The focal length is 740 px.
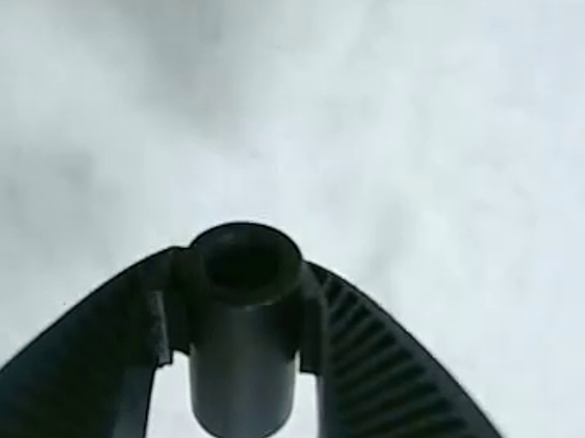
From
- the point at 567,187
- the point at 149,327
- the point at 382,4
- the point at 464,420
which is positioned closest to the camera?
the point at 464,420

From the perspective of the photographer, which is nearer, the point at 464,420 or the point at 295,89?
the point at 464,420

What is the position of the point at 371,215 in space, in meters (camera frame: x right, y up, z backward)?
(0.018, 0.001, -0.173)

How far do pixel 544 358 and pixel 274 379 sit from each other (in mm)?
91

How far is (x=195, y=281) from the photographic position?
0.12m

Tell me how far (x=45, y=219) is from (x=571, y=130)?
0.12 m

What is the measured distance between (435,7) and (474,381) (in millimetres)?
98

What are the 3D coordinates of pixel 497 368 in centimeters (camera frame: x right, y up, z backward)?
(5.2, -3.8, -19.4)

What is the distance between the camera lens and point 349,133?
16.3 centimetres

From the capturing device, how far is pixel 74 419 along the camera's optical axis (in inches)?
3.57

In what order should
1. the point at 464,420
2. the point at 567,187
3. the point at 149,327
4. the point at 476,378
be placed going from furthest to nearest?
1. the point at 476,378
2. the point at 567,187
3. the point at 149,327
4. the point at 464,420

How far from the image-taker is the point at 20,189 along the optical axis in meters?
0.17

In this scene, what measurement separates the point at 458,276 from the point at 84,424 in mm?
112

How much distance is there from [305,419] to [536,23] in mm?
116

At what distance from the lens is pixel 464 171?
0.549 feet

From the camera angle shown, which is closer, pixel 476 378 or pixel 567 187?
pixel 567 187

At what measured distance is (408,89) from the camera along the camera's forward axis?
15.8cm

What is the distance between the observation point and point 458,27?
15.1 centimetres

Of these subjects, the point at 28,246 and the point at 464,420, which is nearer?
the point at 464,420

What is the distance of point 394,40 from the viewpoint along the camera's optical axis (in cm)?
15.2

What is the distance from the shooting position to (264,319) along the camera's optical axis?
0.12m

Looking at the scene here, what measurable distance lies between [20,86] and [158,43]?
32 millimetres

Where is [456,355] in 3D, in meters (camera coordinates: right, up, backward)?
(0.041, -0.034, -0.192)
